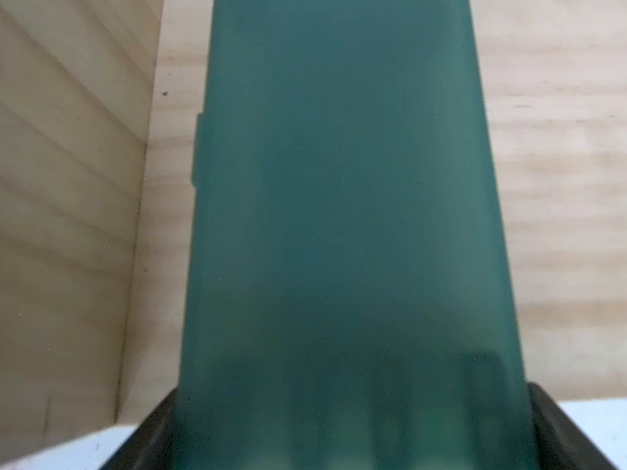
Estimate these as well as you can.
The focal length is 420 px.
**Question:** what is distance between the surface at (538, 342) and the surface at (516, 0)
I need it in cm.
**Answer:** About 10.4 cm.

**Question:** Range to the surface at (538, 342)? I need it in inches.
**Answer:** About 4.4 in.

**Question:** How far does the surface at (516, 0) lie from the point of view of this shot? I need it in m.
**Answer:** About 0.130 m.

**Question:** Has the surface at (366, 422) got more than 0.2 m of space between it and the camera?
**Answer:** No.

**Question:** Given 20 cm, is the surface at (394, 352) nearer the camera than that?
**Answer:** Yes.

